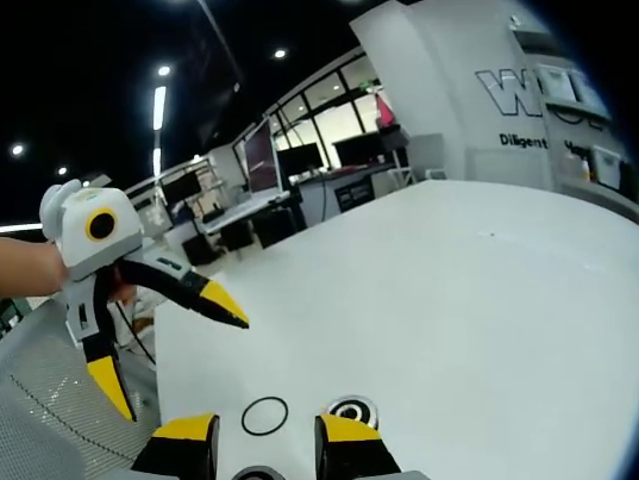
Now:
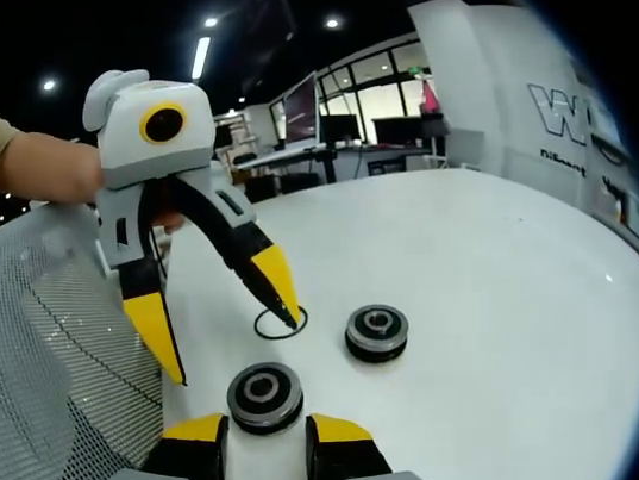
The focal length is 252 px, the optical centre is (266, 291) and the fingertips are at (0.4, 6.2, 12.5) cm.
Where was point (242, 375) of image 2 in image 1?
[236, 479]
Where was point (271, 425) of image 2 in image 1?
out of view
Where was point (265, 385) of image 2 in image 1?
out of view
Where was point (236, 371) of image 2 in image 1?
[231, 475]
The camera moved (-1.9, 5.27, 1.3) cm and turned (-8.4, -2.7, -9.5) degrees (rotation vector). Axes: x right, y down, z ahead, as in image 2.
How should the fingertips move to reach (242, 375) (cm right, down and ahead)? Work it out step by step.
Match in image 1: (236, 479)
Lens distortion: too large to triangulate
Estimated depth ≈ 14.1 cm
Right of the camera ≈ -1.4 cm
Down from the camera ≈ 4.9 cm
From the fingertips = (right, down, depth) − fingertips = (-1.4, 4.9, 14.1) − (0.4, 6.2, 12.5) = (-1.8, -1.3, 1.6) cm
Between the fingers? no
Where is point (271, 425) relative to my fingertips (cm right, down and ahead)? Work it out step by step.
Match in image 1: out of view, so can't triangulate
Estimated depth ≈ 11.4 cm
Right of the camera ≈ 0.3 cm
Down from the camera ≈ 6.8 cm
From the fingertips = (right, down, depth) − fingertips = (0.3, 6.8, 11.4) − (0.4, 6.2, 12.5) = (-0.1, 0.6, -1.1) cm
Between the fingers? yes
